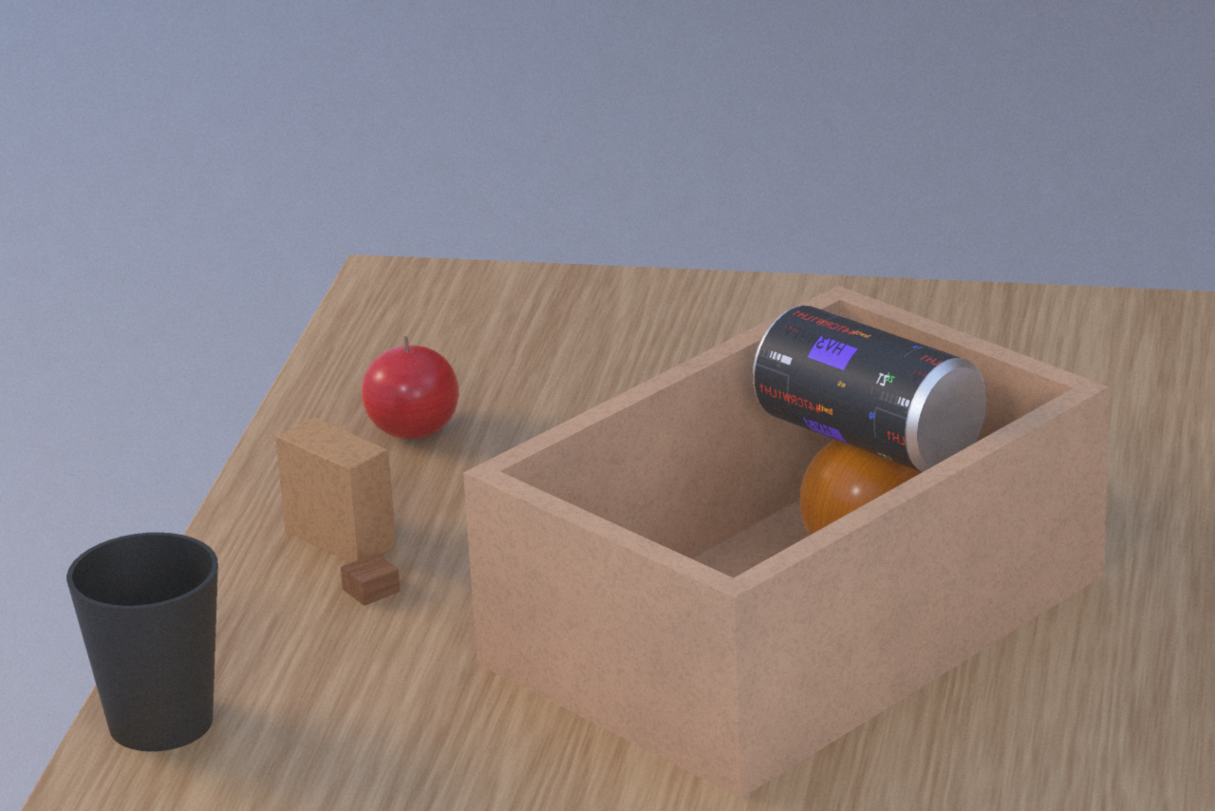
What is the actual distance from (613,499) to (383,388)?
24.2cm

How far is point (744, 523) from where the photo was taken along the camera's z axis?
2.091 metres

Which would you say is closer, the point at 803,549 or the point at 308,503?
the point at 803,549

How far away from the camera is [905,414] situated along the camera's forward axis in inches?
76.33

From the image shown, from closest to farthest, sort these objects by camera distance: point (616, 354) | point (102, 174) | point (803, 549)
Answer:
point (803, 549)
point (616, 354)
point (102, 174)

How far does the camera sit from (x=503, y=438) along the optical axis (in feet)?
7.259

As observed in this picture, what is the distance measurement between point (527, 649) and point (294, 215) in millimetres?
2195

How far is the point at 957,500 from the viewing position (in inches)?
75.15

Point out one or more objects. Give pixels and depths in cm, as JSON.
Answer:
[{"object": "box", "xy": [336, 490], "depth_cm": 206.7}, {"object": "cup", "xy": [150, 635], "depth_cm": 187.2}]

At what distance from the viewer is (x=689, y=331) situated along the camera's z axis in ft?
7.648

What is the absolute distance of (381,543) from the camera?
6.851 feet

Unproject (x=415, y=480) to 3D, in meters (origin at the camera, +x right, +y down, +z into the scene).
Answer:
(-0.116, 0.046, 2.169)

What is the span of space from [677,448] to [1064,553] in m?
0.224

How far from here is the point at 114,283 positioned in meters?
3.946

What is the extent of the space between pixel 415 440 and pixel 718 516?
237mm

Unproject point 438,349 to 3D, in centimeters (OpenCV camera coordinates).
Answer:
(-11.0, -3.6, 232.4)

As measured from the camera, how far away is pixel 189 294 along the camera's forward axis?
391.2 centimetres

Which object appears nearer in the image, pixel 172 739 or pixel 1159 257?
pixel 172 739
